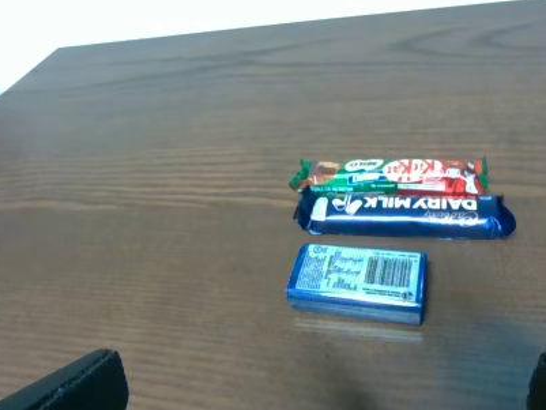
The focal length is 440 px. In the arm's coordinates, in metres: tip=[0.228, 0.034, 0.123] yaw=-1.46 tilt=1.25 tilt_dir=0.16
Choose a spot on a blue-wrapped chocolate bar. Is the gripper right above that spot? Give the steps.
Blue-wrapped chocolate bar: at (366, 214)
Spot straight below the gripper: below the image
Offset right in the image ≈ 0.012 m
Offset up in the image ≈ 0.168 m
Image right, in the arm's axes = (cos(yaw), sin(yaw)) = (cos(-1.46), sin(-1.46)) = (0.111, -0.994)
Image up, in the arm's axes = (-sin(yaw), cos(yaw)) = (0.994, 0.111)
Move = offset right × image right + offset up × image up = 0.012 × (0.111, -0.994) + 0.168 × (0.994, 0.111) = (0.168, 0.007) m
New position = tip + move = (0.228, 0.034) + (0.168, 0.007) = (0.396, 0.041) m
Distance to move = √(0.168² + 0.007²) = 0.168 m
Lined up (within 0.02 m)? 0.168 ≥ 0.02, so no
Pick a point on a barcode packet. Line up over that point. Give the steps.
Barcode packet: at (364, 282)
Spot straight below the gripper: below the image
Offset right in the image ≈ 0.007 m
Offset up in the image ≈ 0.108 m
Image right, in the arm's axes = (cos(yaw), sin(yaw)) = (cos(-1.46), sin(-1.46)) = (0.111, -0.994)
Image up, in the arm's axes = (-sin(yaw), cos(yaw)) = (0.994, 0.111)
Move = offset right × image right + offset up × image up = 0.007 × (0.111, -0.994) + 0.108 × (0.994, 0.111) = (0.108, 0.005) m
New position = tip + move = (0.228, 0.034) + (0.108, 0.005) = (0.336, 0.039) m
Distance to move = √(0.108² + 0.005²) = 0.108 m
Already lined up (within 0.02 m)? 0.108 ≥ 0.02, so no
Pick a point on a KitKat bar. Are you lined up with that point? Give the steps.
KitKat bar: at (403, 177)
Spot straight below the gripper: below the image
Offset right in the image ≈ 0.040 m
Offset up in the image ≈ 0.197 m
Image right, in the arm's axes = (cos(yaw), sin(yaw)) = (cos(-1.46), sin(-1.46)) = (0.111, -0.994)
Image up, in the arm's axes = (-sin(yaw), cos(yaw)) = (0.994, 0.111)
Move = offset right × image right + offset up × image up = 0.040 × (0.111, -0.994) + 0.197 × (0.994, 0.111) = (0.200, -0.018) m
New position = tip + move = (0.228, 0.034) + (0.200, -0.018) = (0.428, 0.016) m
Distance to move = √(0.200² + (-0.018)²) = 0.201 m
Lined up (within 0.02 m)? 0.201 ≥ 0.02, so no
